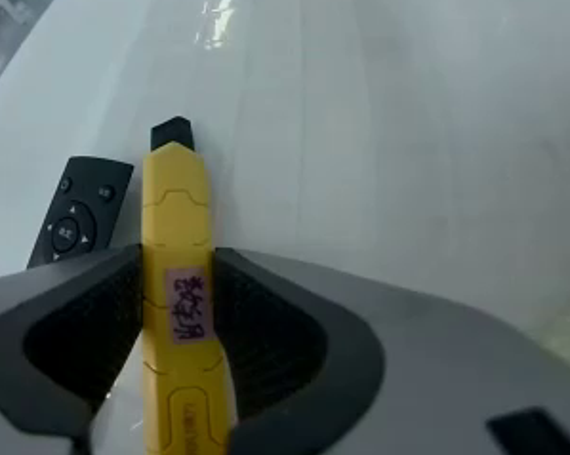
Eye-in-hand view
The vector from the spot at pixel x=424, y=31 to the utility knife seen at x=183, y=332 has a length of 17.9cm.
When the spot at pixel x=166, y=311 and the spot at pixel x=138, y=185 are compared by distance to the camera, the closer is the spot at pixel x=166, y=311.
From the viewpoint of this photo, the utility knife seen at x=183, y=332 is 10.6cm away.
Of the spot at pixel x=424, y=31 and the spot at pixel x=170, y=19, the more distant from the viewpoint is the spot at pixel x=170, y=19.
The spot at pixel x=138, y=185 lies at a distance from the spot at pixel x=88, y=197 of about 2.5cm.
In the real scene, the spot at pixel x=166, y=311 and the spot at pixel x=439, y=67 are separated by 16.0cm, point to point.
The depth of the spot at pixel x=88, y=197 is 11.4cm.
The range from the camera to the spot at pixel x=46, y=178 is 13.9cm.
